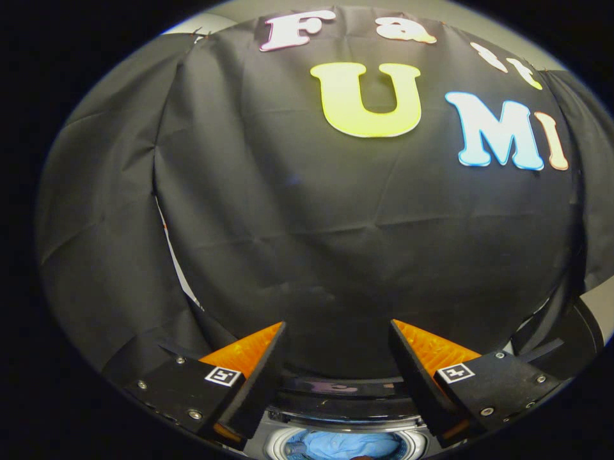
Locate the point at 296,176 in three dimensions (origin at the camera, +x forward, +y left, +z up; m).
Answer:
(0.513, 0.030, 0.154)

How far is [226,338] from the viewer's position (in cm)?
60.4

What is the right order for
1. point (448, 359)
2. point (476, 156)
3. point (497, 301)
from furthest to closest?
point (497, 301) > point (476, 156) > point (448, 359)

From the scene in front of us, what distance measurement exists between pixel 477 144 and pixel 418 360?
26.07 inches

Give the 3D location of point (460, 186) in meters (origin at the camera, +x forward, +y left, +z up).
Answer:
(0.464, -0.423, 0.149)

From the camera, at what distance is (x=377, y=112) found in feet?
1.504

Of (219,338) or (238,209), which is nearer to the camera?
(238,209)

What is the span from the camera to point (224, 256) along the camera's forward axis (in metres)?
0.545

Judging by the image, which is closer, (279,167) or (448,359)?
(448,359)

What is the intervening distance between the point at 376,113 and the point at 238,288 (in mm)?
683

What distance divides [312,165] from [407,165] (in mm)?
250

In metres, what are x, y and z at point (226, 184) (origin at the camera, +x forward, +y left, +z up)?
(0.503, 0.210, 0.133)

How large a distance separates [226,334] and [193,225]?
43.9cm

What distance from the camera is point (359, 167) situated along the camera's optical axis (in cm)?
50.0

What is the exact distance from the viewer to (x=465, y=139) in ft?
1.380

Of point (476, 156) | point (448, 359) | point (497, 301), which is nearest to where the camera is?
point (448, 359)

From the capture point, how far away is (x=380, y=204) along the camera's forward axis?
1.700 feet

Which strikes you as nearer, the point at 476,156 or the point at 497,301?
the point at 476,156

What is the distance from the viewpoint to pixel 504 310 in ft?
1.620

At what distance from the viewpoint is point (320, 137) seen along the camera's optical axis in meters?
0.489

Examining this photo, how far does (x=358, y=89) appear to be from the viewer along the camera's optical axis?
0.440 m

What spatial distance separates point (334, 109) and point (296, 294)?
0.609 m

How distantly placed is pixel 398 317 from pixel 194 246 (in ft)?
2.229
